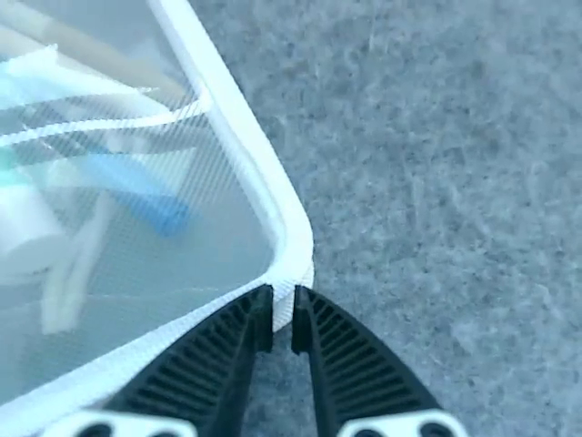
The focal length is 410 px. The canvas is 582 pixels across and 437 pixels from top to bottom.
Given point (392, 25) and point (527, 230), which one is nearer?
point (527, 230)

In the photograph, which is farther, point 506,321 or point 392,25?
point 392,25

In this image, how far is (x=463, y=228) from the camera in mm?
145

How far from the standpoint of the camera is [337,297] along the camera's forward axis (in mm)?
142

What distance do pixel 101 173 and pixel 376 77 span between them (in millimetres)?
108

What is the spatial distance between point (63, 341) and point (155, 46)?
0.108 meters

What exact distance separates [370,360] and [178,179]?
0.293 feet

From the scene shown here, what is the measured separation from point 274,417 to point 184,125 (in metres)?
0.105

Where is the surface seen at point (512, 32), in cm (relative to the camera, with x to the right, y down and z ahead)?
(8.3, -7.4, 16.2)

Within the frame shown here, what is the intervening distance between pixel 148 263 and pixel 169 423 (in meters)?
0.073

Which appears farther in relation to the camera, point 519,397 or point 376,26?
point 376,26

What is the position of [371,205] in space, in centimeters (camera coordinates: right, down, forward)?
(2.5, -0.5, 14.9)

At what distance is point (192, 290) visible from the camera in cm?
13.5

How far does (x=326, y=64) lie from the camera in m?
0.163

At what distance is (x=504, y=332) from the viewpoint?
0.136 meters

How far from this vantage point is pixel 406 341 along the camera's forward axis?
13.7 centimetres

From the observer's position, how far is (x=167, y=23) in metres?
0.153

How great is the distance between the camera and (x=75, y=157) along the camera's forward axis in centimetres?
14.3

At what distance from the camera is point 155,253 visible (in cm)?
13.7

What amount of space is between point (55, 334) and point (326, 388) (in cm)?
9.4

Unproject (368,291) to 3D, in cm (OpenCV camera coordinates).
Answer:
(2.3, 2.5, 14.2)
